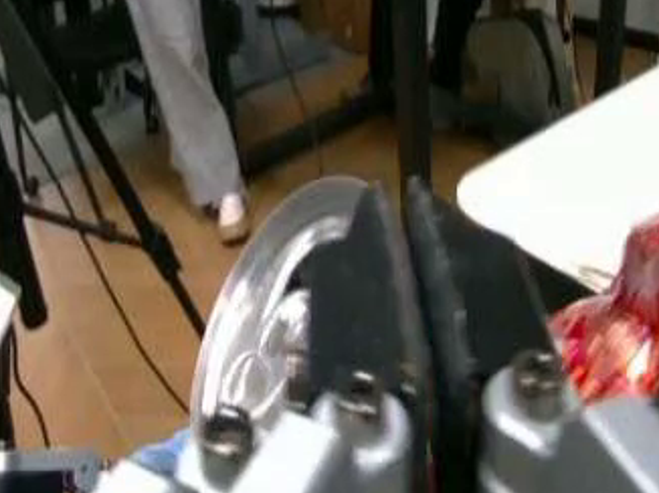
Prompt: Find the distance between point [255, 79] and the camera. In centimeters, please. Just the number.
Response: 291.2

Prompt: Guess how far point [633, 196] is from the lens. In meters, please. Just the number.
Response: 0.326

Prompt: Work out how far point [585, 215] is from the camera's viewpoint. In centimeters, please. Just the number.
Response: 32.0

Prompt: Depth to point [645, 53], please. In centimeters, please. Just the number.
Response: 270.9

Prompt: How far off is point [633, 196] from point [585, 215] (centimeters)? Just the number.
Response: 2.9

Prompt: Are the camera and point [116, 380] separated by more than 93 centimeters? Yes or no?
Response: yes

